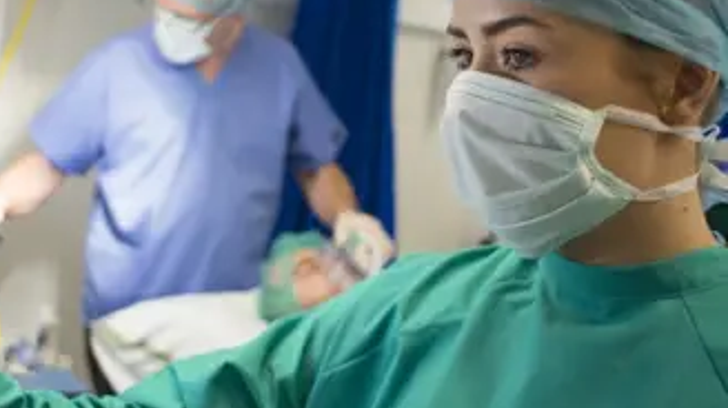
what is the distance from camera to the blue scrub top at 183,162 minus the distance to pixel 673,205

Approximately 123 cm

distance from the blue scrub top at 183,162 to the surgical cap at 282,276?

Approximately 28 cm

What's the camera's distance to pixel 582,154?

Approximately 192 cm

